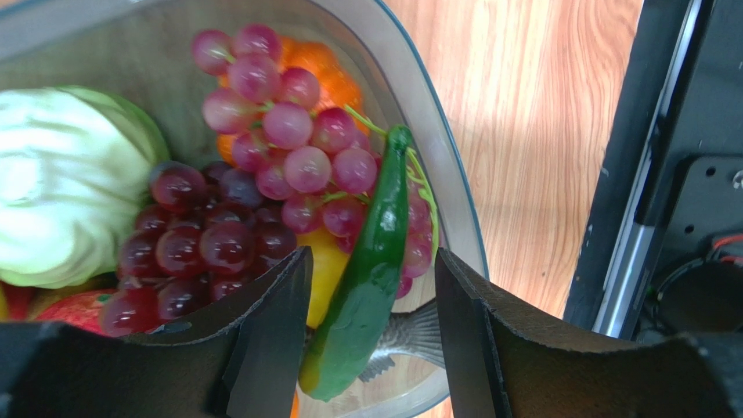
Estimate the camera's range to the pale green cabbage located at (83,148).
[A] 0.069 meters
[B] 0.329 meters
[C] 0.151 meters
[C]
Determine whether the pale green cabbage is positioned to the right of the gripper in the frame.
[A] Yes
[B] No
[B]
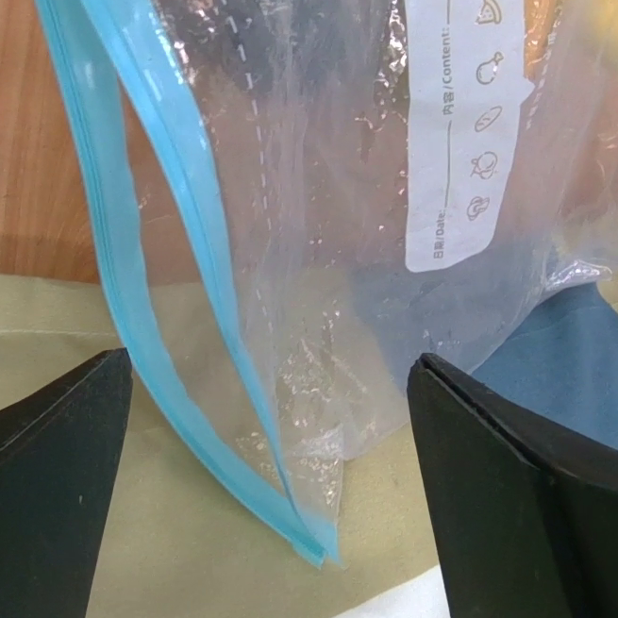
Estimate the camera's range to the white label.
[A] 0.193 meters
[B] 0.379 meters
[A]
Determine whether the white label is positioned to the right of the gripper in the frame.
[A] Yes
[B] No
[A]
